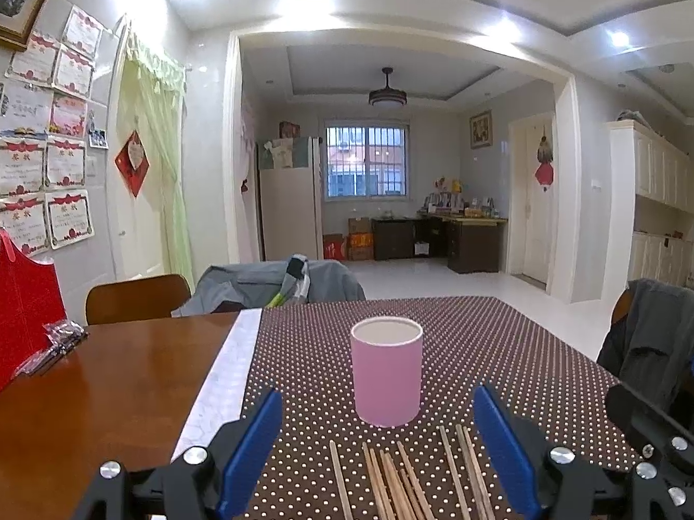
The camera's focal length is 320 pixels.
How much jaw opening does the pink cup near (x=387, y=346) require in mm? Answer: around 74 mm
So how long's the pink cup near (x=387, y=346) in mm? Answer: around 130 mm
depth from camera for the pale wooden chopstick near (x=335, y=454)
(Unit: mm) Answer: around 303 mm
